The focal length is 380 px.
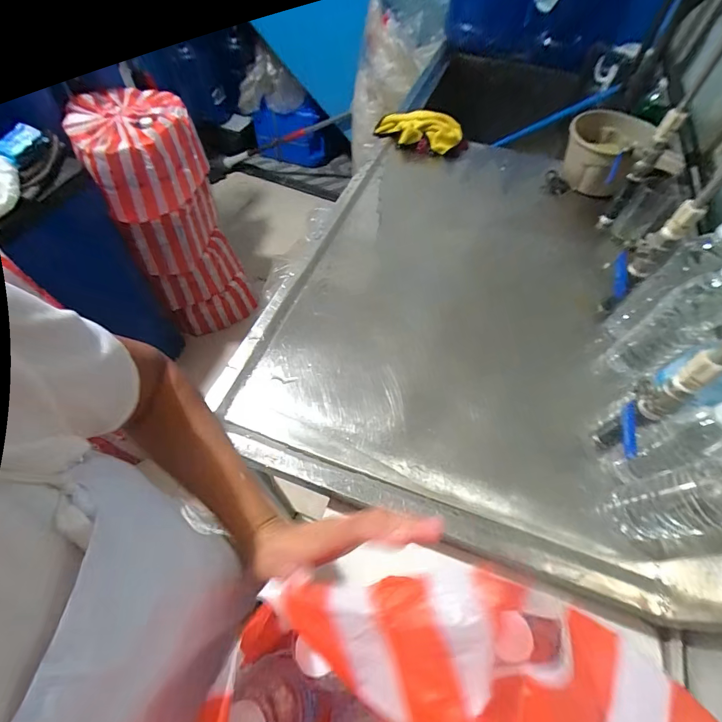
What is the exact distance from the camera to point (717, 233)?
1.510 ft

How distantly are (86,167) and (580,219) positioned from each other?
119.1 cm

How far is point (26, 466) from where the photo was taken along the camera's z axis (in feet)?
0.606

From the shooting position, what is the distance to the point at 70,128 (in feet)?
2.977

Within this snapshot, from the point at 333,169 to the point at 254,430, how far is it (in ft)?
5.993

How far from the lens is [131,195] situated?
3.311ft

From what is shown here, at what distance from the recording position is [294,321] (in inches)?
24.28

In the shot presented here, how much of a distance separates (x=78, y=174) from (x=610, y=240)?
46.81 inches

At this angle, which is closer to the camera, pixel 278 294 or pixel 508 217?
pixel 278 294

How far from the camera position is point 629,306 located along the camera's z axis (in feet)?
1.914

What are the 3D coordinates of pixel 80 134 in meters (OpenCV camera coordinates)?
(-0.677, -0.547, 0.908)

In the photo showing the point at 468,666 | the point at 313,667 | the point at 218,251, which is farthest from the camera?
the point at 218,251

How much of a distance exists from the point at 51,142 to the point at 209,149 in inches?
46.19

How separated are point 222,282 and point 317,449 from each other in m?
1.163

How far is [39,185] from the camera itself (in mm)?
853

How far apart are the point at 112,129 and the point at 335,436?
0.969 metres

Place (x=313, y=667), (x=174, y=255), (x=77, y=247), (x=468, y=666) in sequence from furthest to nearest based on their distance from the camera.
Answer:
(x=174, y=255) → (x=77, y=247) → (x=313, y=667) → (x=468, y=666)

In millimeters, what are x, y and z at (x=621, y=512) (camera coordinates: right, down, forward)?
(316, 184, 460)

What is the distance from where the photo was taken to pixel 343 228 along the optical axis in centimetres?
74.6

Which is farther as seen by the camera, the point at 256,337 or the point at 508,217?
the point at 508,217

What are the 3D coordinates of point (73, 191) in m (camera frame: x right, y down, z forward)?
(-0.679, -0.400, 0.888)

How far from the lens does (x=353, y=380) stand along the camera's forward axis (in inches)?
22.21
